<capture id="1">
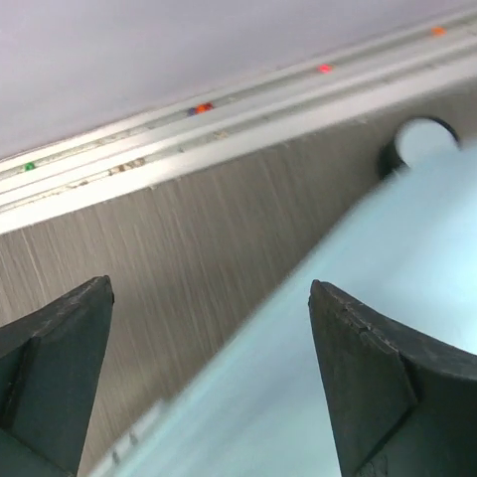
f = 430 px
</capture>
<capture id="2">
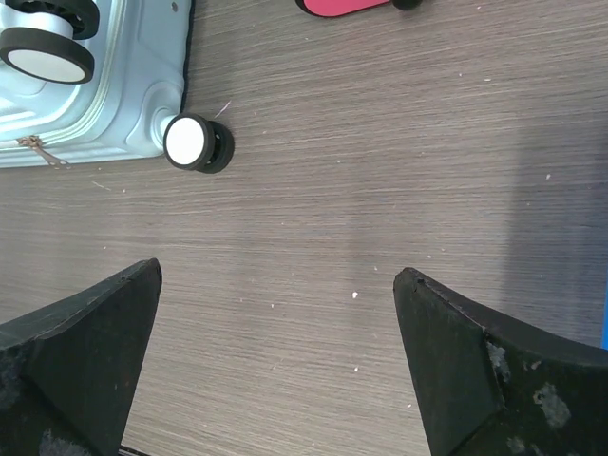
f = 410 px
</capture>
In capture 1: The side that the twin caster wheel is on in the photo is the right.
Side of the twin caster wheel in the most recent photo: left.
